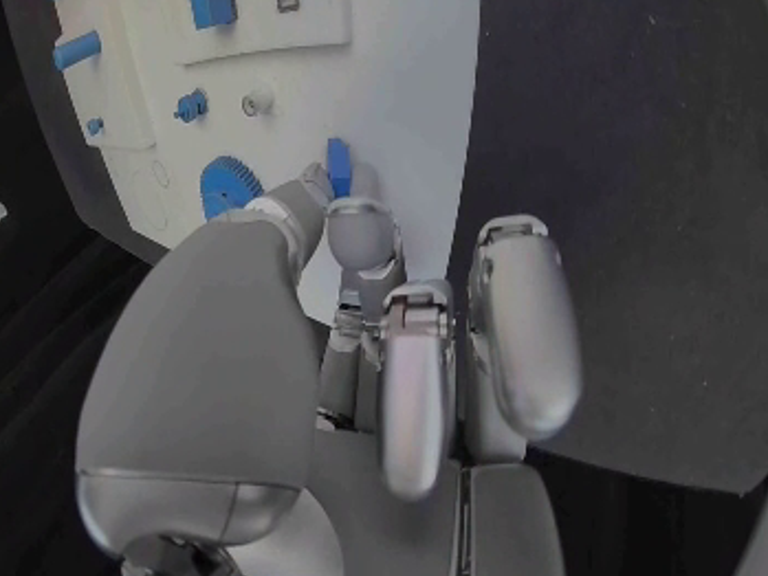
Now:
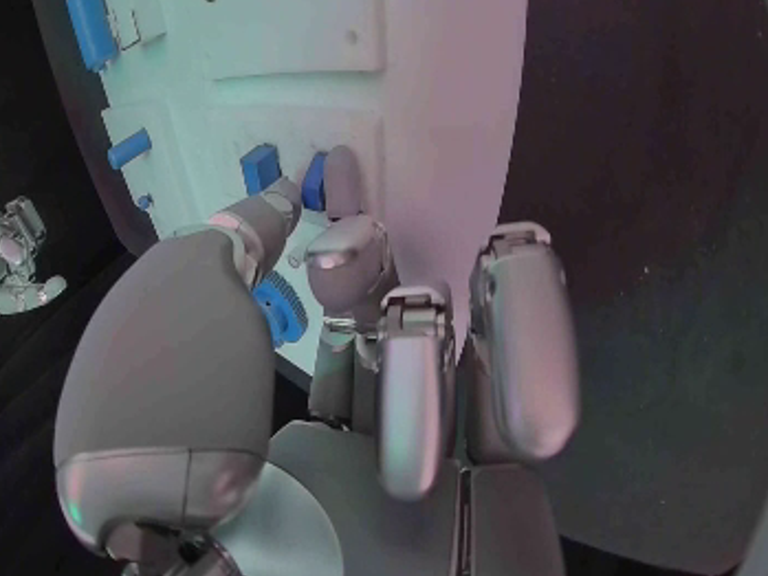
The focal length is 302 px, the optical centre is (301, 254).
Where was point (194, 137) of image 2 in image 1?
[144, 15]
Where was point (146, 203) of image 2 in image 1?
[96, 129]
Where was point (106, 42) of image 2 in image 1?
out of view
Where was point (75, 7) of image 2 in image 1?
out of view
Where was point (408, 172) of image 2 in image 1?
out of view
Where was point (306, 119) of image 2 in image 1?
out of view
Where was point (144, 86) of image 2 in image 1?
out of view
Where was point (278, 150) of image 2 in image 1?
out of view
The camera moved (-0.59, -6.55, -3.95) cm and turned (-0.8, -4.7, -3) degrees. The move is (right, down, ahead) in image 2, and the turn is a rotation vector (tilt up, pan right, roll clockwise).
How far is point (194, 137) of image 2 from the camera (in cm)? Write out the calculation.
Match in image 1: (144, 15)
Lens distortion: too large to triangulate
Depth ≈ 20.5 cm
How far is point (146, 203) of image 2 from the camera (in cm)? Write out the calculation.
Match in image 1: (96, 129)
Lens distortion: too large to triangulate
Depth ≈ 28.8 cm
